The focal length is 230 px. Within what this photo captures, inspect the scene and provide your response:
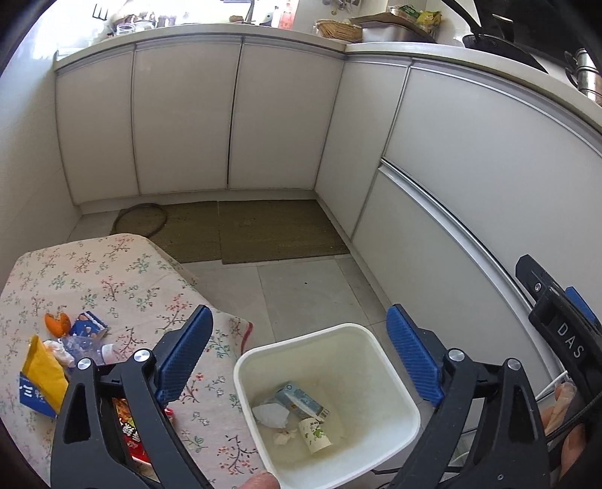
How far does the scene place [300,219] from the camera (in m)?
1.009

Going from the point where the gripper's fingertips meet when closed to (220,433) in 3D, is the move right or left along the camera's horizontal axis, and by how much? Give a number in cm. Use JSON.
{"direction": "left", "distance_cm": 9.4}

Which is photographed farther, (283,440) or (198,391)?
(283,440)

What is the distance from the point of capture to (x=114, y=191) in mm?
741

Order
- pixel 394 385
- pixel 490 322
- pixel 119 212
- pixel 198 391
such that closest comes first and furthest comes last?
pixel 198 391
pixel 394 385
pixel 490 322
pixel 119 212

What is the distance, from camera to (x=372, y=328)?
65.4cm

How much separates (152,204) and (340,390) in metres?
1.004

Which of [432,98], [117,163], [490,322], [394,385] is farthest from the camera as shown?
[117,163]

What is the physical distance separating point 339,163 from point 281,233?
0.353 m

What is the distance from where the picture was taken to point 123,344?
241 mm

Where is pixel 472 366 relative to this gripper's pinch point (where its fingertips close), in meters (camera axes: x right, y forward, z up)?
(0.062, -0.073, -0.009)

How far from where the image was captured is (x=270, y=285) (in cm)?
71.4

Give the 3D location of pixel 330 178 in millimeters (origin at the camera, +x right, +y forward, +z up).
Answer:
(121, 914, 277)

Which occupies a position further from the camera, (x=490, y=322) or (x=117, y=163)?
(x=117, y=163)

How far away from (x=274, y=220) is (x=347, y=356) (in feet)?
2.264

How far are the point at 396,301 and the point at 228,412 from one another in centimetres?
52.3

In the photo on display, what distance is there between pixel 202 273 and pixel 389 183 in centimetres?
62.3

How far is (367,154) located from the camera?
671mm

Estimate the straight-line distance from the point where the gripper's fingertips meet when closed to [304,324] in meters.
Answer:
0.534

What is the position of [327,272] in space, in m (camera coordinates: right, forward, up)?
(0.093, 0.805, -0.092)

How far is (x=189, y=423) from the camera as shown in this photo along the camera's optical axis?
0.632 ft

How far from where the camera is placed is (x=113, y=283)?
0.303 metres

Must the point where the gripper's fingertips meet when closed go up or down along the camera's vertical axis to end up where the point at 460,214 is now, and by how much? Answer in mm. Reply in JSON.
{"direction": "up", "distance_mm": 100}

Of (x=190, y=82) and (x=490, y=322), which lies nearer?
(x=490, y=322)

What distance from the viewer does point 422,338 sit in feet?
0.261

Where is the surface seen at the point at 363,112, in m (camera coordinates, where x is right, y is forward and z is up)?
(0.206, 0.655, 0.441)

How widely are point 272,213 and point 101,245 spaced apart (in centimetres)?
72.9
